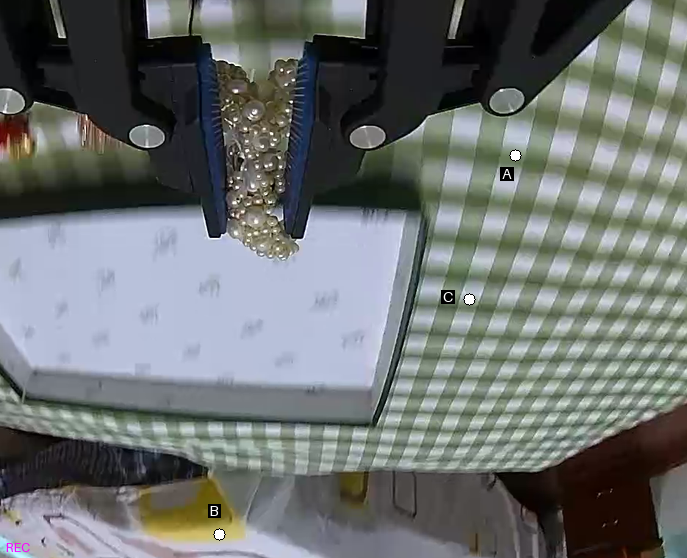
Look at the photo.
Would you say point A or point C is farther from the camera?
Point C.

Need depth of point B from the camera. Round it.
53 centimetres.

